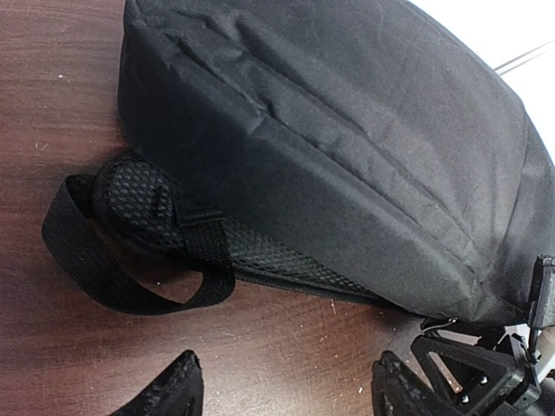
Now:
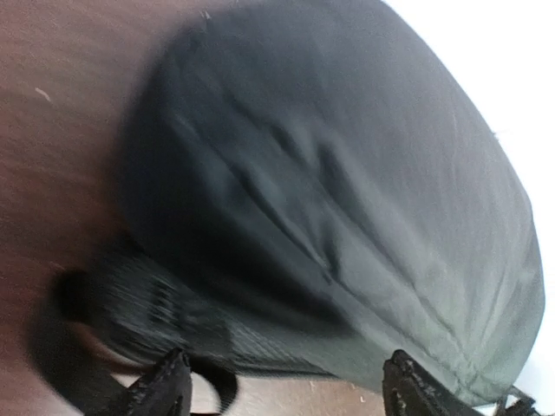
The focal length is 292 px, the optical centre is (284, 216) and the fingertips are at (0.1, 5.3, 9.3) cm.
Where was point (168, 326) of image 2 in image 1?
[167, 223]
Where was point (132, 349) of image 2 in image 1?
[137, 243]
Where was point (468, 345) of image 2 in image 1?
[476, 232]
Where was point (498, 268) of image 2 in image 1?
[483, 144]
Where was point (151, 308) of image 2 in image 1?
[153, 208]
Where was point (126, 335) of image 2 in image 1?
[131, 230]
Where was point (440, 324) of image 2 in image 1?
[419, 186]
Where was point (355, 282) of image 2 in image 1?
[296, 123]
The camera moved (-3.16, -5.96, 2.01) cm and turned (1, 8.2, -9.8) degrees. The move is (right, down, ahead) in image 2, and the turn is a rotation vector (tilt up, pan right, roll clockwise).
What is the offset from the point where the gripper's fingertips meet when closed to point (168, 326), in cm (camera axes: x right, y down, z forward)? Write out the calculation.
Same point in image 1: (167, 223)
Lens distortion: too large to triangulate
Depth by eye ~ 12.9 cm
Right of the camera ~ -5.7 cm
Down from the camera ~ 5.4 cm
Offset = (right, down, depth) - fingertips = (-5.7, 5.4, 12.9) - (0.1, 5.3, 9.3) = (-5.8, 0.1, 3.6) cm
If I closed now, would that point be between the fingertips? no
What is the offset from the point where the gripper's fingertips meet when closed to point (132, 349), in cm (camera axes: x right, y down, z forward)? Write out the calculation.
Same point in image 1: (137, 243)
Lens distortion: too large to triangulate
Depth by eye ~ 11.4 cm
Right of the camera ~ -7.1 cm
Down from the camera ~ 6.2 cm
Offset = (right, down, depth) - fingertips = (-7.1, 6.2, 11.4) - (0.1, 5.3, 9.3) = (-7.2, 0.9, 2.1) cm
If I closed now, would that point be between the fingertips? no
